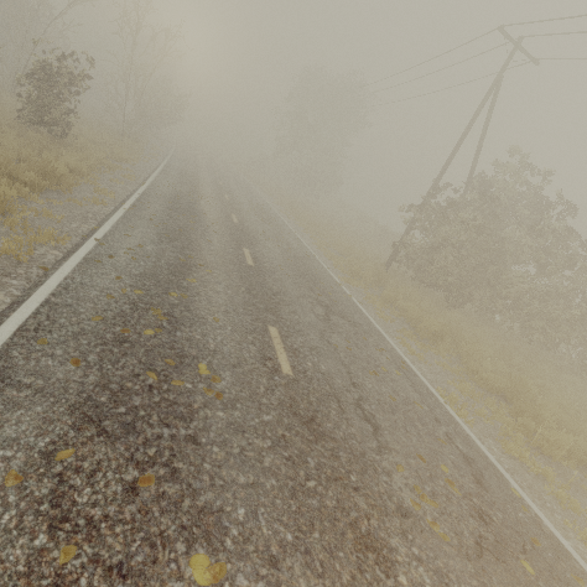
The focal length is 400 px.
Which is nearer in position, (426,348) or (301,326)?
(301,326)

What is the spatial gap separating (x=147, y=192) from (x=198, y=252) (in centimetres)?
563

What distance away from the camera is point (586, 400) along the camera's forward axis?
1307 centimetres

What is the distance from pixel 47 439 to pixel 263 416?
7.52 ft

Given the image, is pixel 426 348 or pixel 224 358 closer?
pixel 224 358

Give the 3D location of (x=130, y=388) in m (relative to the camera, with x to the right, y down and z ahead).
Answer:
(-1.78, 1.02, 4.34)

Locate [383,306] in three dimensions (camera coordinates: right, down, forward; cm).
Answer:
(300, 38, 1365)

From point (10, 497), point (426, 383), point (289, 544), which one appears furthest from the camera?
point (426, 383)

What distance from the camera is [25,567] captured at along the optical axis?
2533 mm

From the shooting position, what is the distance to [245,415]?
476 cm

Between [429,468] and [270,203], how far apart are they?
2424 cm

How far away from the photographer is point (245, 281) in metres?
9.11

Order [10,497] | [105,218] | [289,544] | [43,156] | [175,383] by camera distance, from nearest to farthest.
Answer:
[10,497] → [289,544] → [175,383] → [105,218] → [43,156]

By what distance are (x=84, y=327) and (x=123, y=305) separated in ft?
3.03

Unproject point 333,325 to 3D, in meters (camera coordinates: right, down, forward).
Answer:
(0.89, 0.68, 9.12)

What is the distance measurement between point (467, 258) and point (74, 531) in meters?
16.4

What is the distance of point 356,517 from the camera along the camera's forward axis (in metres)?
4.12

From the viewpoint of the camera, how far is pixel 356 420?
5773mm

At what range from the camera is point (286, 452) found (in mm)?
4496

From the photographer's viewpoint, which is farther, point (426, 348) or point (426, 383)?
point (426, 348)

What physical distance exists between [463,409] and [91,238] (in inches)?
326

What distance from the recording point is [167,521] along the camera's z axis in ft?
10.5

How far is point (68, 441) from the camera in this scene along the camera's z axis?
11.3ft
